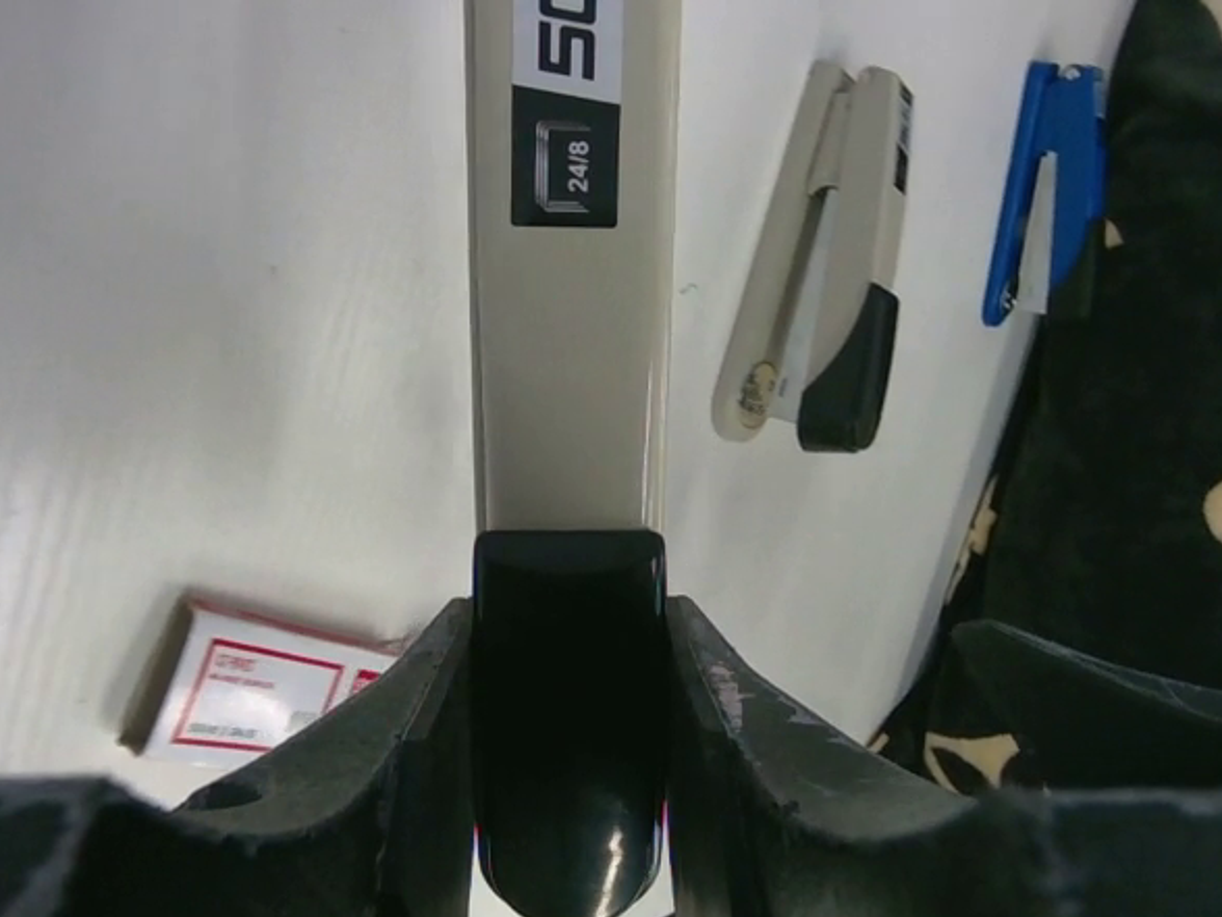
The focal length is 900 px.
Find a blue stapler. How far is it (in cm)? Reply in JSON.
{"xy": [1050, 217], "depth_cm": 52.3}
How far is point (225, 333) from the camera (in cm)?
20.8
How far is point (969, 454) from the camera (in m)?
0.624
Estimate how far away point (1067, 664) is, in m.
0.261
